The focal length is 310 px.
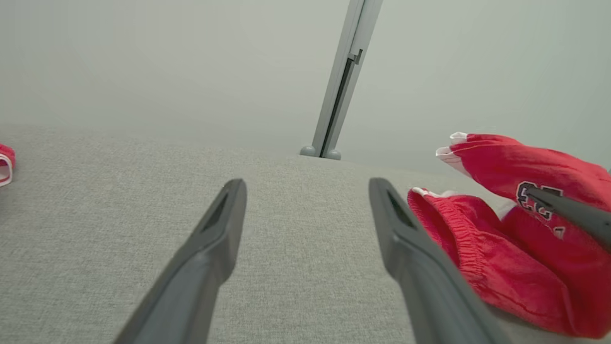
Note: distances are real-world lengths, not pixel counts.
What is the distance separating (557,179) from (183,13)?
0.663 meters

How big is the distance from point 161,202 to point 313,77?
511mm

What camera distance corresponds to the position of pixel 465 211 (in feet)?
0.970

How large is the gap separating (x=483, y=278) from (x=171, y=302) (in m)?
0.267

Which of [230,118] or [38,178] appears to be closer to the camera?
[38,178]

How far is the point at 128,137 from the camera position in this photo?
40.6cm

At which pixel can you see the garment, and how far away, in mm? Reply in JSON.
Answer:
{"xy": [497, 266], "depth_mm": 261}

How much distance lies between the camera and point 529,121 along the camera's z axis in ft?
2.793

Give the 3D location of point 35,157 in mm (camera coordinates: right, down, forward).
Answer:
(-280, -15, 320)

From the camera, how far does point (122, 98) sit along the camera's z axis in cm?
67.8

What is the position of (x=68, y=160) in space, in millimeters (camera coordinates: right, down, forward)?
(-252, -13, 330)

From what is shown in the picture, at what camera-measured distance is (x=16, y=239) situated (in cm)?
22.8

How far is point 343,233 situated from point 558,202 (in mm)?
185

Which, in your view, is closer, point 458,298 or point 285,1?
point 458,298

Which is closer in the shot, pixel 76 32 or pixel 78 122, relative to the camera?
pixel 76 32

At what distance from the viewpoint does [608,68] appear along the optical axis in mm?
793

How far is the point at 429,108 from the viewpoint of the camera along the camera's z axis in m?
0.792

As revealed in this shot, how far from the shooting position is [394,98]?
0.767m
